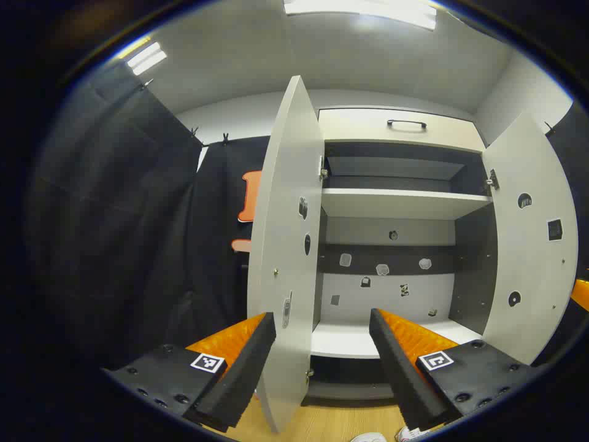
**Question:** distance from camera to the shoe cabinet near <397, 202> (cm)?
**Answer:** 48.8 centimeters

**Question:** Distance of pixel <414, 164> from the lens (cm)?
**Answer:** 57.4 centimeters

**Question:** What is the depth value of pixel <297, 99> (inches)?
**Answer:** 10.9 inches

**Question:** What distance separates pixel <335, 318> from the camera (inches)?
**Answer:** 24.7 inches

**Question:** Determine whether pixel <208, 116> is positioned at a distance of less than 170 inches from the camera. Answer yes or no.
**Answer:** Yes

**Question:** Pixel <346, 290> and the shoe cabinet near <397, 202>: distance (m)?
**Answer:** 0.387 meters

